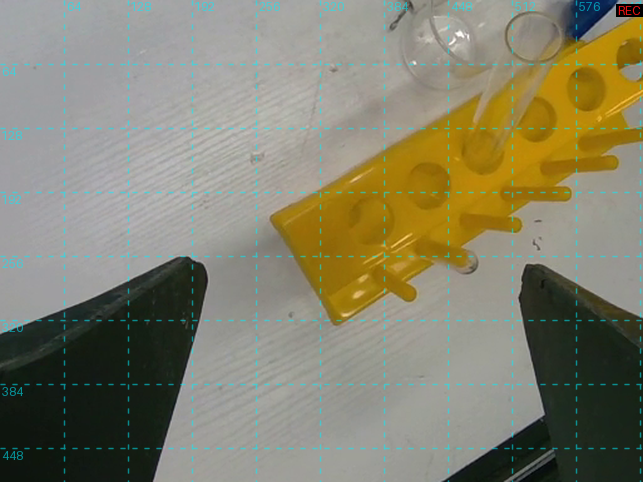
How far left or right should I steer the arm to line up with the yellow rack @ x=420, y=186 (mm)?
24mm right.

